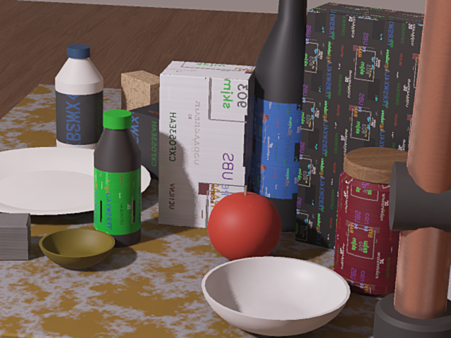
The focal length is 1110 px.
Question: Less than 700mm between the lens and the bottle at pixel x=118, y=180? Write 1 for yes and 0 for no.
Answer: 0

Question: Estimate how far from the lens the plate at pixel x=49, y=180 is. In mm, please. Reply in plain English.
Answer: The plate at pixel x=49, y=180 is at a depth of 1377mm.

Question: Which is closer to where the photo was taken from, pixel x=261, y=24 or pixel x=146, y=243? Reply in plain English.
Answer: Of pixel x=261, y=24 and pixel x=146, y=243, nearest the camera position is pixel x=146, y=243.

Question: Give me the range from the camera to pixel x=362, y=122. In mm, please. Reply in plain English.
Answer: The z-distance from the camera to pixel x=362, y=122 is 1147mm.

Question: What's the camera's distance to the bowl at pixel x=77, y=247? In mm, please. Reply in plain English.
Answer: Along the camera's viewing axis, the bowl at pixel x=77, y=247 is 1175mm out.

